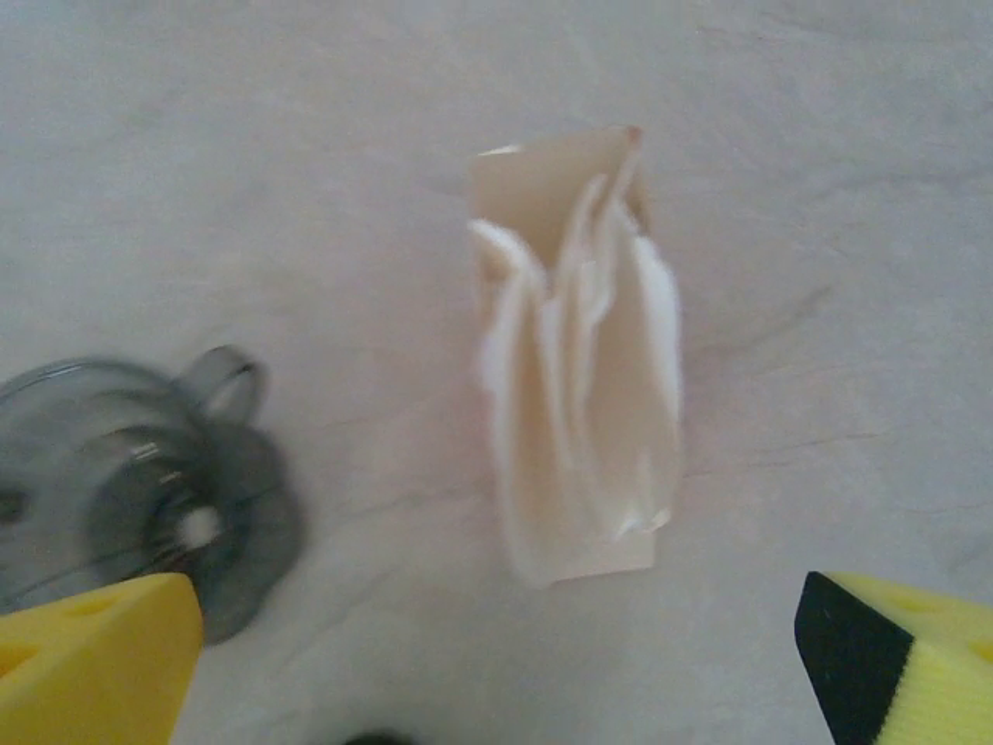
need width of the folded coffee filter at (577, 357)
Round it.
~6 cm
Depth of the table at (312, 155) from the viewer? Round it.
~31 cm
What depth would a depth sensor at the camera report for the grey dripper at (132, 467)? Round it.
~23 cm
